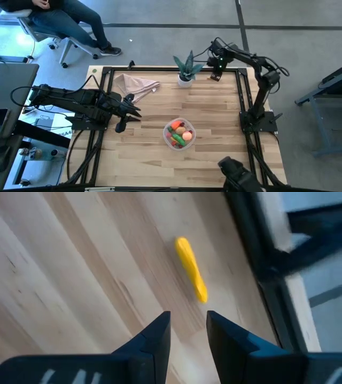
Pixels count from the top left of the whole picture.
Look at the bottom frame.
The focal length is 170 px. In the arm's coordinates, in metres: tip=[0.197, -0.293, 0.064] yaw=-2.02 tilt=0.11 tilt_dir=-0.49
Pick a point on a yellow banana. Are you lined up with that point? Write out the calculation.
Yellow banana: pixel (191, 269)
Where the gripper would land: (183, 288)
Offset right in the picture: about 0.005 m
Offset up in the picture: about 0.021 m
Picture right, in the arm's axes = (cos(yaw), sin(yaw)) = (cos(-2.02), sin(-2.02)) = (-0.434, -0.901)
Picture up, in the arm's axes = (-sin(yaw), cos(yaw)) = (0.901, -0.434)
Move = offset right * picture right + offset up * picture up = 0.005 * (-0.434, -0.901) + 0.021 * (0.901, -0.434) = (0.017, -0.014) m
Target = tip + move = (0.197, -0.293) + (0.017, -0.014) = (0.214, -0.307) m
Length of the move = sqrt(0.017^2 + (-0.014)^2) = 0.022 m
Lined up (within 0.02 m)? 0.022 >= 0.02, so no
